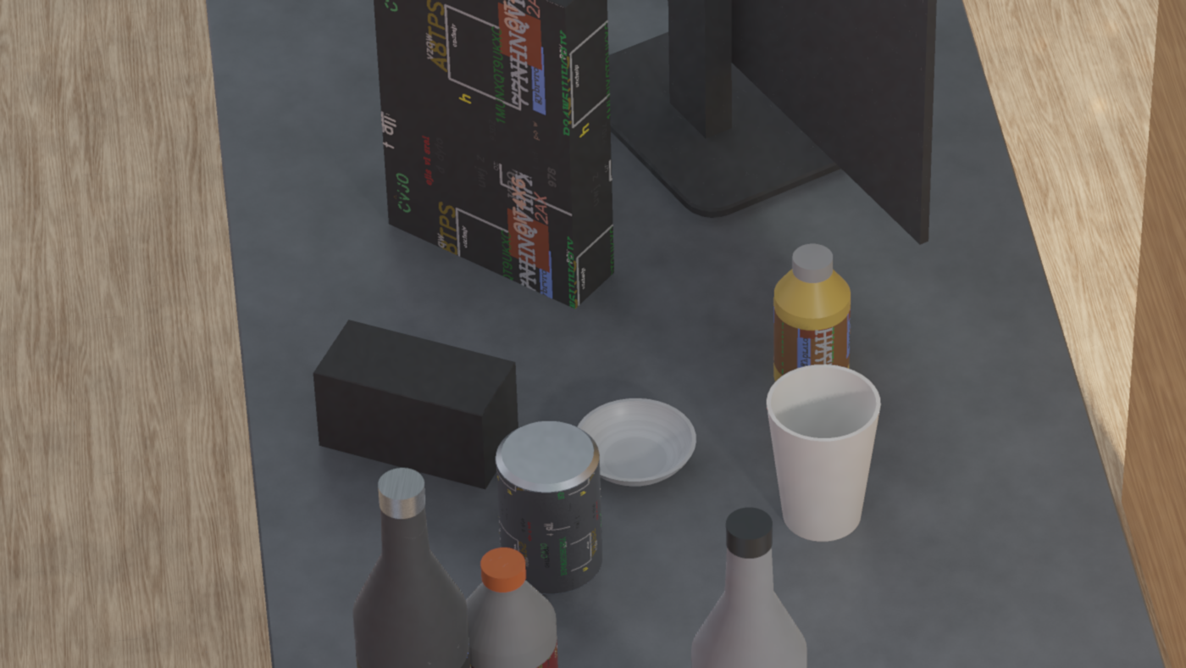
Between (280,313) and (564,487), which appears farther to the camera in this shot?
(280,313)

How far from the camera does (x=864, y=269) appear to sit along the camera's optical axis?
3.580 metres

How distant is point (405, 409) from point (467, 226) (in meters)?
0.243

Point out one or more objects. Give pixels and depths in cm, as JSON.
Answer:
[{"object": "bottle", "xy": [811, 314], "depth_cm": 341.4}, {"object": "cup", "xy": [822, 448], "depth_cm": 327.6}]

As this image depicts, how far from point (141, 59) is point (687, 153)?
1.518 metres

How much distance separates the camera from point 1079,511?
11.059 ft

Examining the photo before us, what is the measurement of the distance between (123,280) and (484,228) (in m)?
1.295

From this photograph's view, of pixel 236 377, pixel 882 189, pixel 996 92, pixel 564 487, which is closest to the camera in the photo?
pixel 564 487

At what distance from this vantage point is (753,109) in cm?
371.7

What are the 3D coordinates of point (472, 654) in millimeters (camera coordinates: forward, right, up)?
(3108, -82, -217)

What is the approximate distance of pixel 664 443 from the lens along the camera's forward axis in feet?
11.248

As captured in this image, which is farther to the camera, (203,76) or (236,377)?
(203,76)

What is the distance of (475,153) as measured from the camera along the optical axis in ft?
11.539

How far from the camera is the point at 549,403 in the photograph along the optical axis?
347.3cm

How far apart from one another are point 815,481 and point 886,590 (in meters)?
0.095

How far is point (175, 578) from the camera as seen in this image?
4457mm

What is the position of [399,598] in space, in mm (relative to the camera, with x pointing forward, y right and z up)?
(3007, -127, -174)

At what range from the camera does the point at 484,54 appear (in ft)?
11.299
